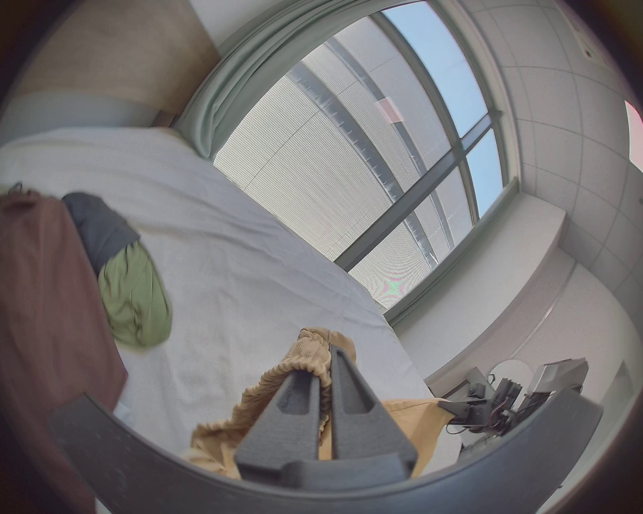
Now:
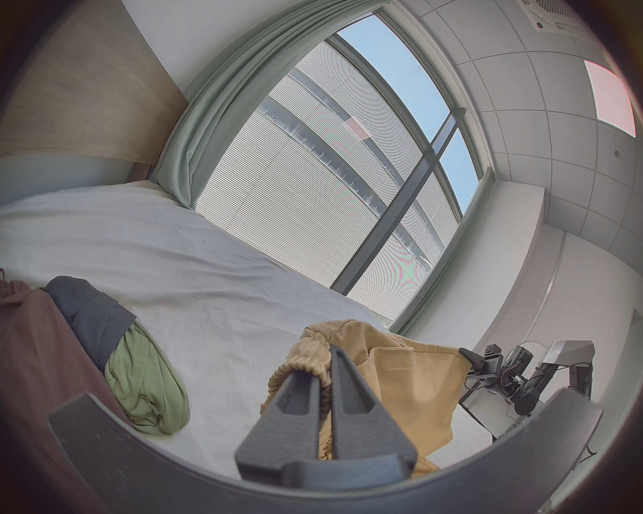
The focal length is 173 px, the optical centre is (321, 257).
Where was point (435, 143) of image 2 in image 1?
[465, 139]
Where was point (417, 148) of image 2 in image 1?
[447, 141]
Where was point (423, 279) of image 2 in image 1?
[426, 272]
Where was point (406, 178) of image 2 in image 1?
[429, 168]
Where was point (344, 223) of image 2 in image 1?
[358, 201]
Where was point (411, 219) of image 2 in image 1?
[426, 211]
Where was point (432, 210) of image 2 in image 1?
[450, 207]
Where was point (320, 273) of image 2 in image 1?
[325, 245]
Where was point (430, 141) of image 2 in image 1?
[461, 136]
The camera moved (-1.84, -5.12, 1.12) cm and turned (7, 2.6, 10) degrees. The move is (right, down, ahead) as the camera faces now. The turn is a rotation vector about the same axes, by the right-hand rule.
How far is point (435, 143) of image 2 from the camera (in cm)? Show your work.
Same point in image 1: (465, 139)
Lens distortion: too large to triangulate
Depth by eye ≈ 141.6 cm
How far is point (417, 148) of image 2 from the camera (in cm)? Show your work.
Same point in image 1: (447, 141)
Lens distortion: too large to triangulate
Depth by eye ≈ 142.5 cm
